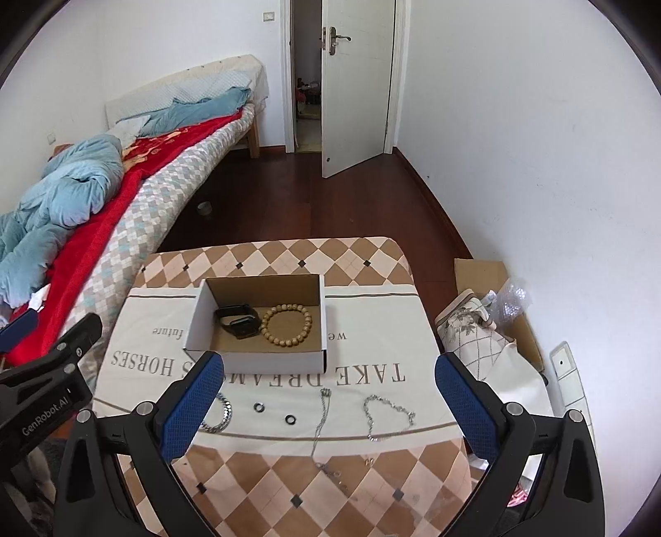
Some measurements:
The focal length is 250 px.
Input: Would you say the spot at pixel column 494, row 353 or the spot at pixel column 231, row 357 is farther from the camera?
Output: The spot at pixel column 494, row 353 is the more distant one.
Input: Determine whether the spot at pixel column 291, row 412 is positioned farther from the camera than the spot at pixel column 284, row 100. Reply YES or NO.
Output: NO
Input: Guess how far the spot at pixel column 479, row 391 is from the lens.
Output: I'd estimate 7.2 centimetres.
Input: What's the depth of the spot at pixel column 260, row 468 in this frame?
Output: Around 24.0 centimetres.
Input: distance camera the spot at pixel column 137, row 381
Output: The spot at pixel column 137, row 381 sits about 29.7 centimetres away.
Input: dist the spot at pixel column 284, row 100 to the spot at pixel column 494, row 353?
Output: Close to 213.2 centimetres.
